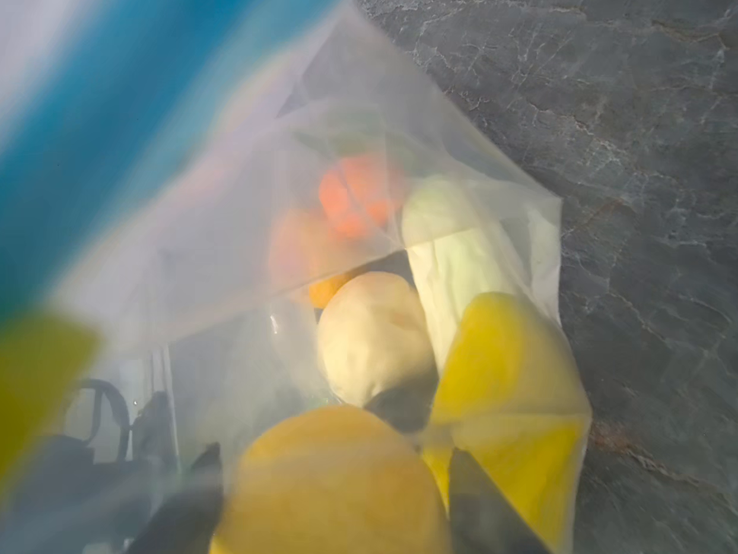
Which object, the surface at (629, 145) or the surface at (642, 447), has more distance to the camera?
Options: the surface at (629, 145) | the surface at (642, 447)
the surface at (629, 145)
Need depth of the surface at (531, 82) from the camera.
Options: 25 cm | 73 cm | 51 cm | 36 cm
25 cm
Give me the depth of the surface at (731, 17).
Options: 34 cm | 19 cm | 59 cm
19 cm
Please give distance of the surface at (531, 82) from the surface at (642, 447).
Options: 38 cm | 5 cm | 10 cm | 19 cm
19 cm
